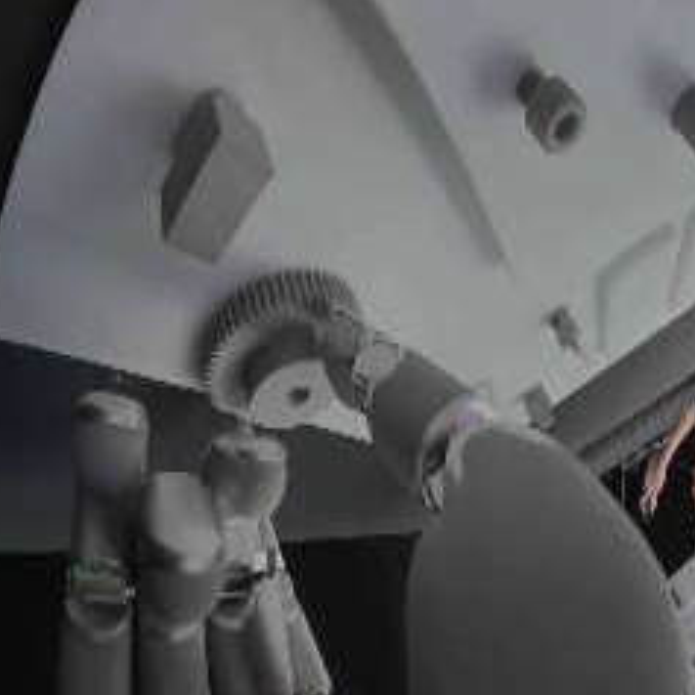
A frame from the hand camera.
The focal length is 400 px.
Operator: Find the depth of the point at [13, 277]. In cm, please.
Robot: Its depth is about 8.1 centimeters.
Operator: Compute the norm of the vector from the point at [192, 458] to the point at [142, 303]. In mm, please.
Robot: Roughly 87 millimeters in a straight line.
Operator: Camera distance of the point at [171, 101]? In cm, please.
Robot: The depth is 7.5 centimeters.
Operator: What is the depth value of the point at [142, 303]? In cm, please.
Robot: Roughly 10.8 centimeters from the viewpoint.
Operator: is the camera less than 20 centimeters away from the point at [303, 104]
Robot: Yes
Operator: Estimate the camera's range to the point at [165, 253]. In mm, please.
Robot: Estimated at 100 millimeters.
